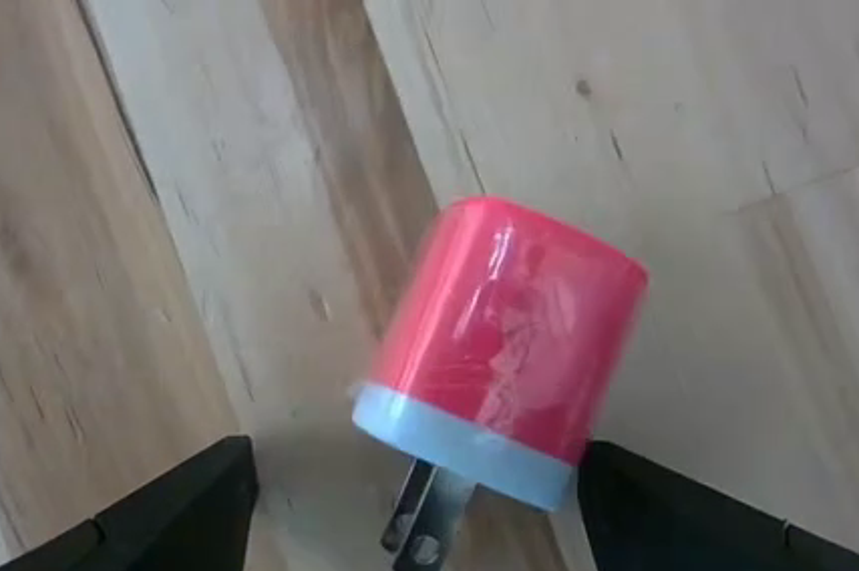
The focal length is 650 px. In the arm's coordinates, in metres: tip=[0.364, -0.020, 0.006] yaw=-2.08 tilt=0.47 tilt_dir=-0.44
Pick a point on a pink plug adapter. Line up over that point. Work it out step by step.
Pink plug adapter: pixel (499, 362)
Spot straight below the gripper: (415, 481)
Offset right in the picture ≈ 0.008 m
Offset up in the picture ≈ 0.015 m
Picture right, in the arm's axes = (cos(yaw), sin(yaw)) = (cos(-2.08), sin(-2.08)) = (-0.487, -0.873)
Picture up, in the arm's axes = (-sin(yaw), cos(yaw)) = (0.873, -0.487)
Move = offset right * picture right + offset up * picture up = 0.008 * (-0.487, -0.873) + 0.015 * (0.873, -0.487) = (0.009, -0.014) m
New position = tip + move = (0.364, -0.020) + (0.009, -0.014) = (0.373, -0.034) m
Length of the move = sqrt(0.009^2 + (-0.014)^2) = 0.017 m
Lined up before the move (within 0.02 m)? 0.017 < 0.02, so yes
